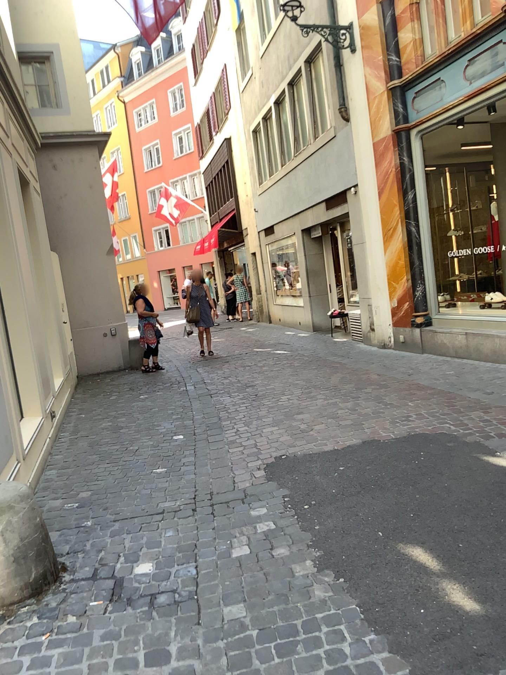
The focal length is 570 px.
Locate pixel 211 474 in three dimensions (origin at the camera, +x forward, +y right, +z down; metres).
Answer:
(3.93, -0.30, 0.97)

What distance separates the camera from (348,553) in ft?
8.50

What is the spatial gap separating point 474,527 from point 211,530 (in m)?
1.34

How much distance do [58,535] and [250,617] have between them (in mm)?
1410

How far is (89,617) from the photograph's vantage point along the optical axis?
7.75 ft

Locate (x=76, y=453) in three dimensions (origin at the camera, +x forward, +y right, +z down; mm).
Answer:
(4715, -1479, 983)

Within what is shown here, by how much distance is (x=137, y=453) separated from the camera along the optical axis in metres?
4.59

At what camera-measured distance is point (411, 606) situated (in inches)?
84.5

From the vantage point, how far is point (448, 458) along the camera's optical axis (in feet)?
11.7

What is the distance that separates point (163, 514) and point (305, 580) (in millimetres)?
1172

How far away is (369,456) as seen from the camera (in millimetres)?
3801

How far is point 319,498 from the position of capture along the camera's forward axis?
325cm

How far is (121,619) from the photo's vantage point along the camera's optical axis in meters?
2.33

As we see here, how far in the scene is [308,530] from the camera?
9.48 feet

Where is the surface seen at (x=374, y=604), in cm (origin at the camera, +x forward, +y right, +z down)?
(219, 47, 104)
